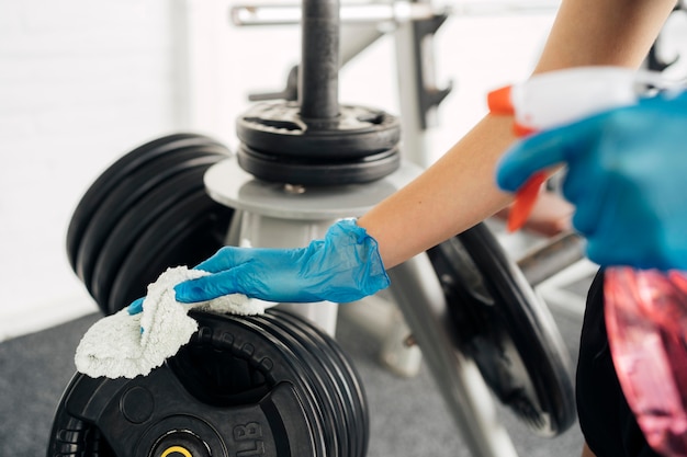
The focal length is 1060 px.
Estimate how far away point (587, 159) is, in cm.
74.9
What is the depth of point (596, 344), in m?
0.99
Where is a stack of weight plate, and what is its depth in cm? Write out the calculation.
Position in the image: (146, 219)
Edge pixels: (87, 287), (214, 140)
Size in pixels = √((214 - 87)² + (287 - 140)²) = 194 px
True size ≈ 27.1 cm
Depth = focal length · true size / size in pixels = 1060 · 27.1 / 194 = 148.1 cm
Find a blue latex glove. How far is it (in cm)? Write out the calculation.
Position in the image: (295, 270)
Edge pixels: (175, 287), (381, 261)
Size in pixels = √((381 - 175)² + (287 - 261)²) = 208 px
True size ≈ 20.5 cm
Depth = focal length · true size / size in pixels = 1060 · 20.5 / 208 = 104.5 cm
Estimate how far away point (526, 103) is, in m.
0.79
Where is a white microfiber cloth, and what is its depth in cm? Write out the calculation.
Position in the image: (158, 330)
Edge pixels: (77, 365), (244, 295)
Size in pixels = √((244 - 77)² + (365 - 295)²) = 181 px
True size ≈ 17.4 cm
Depth = focal length · true size / size in pixels = 1060 · 17.4 / 181 = 101.9 cm
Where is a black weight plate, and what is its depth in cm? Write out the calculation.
Position in the image: (507, 329)
Edge pixels: (454, 237), (562, 430)
Size in pixels = √((562 - 454)² + (430 - 237)²) = 221 px
True size ≈ 28.8 cm
Depth = focal length · true size / size in pixels = 1060 · 28.8 / 221 = 138.1 cm
